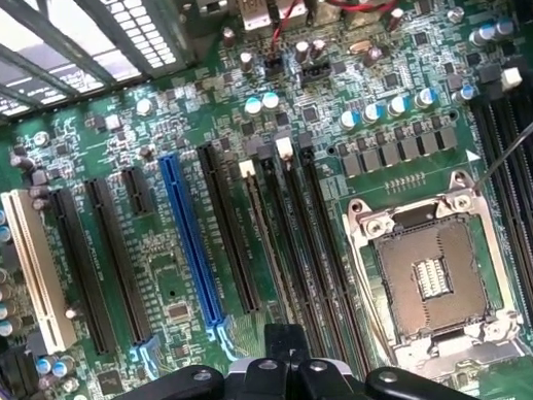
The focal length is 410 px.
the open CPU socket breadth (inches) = 3.0
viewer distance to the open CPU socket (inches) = 8.4
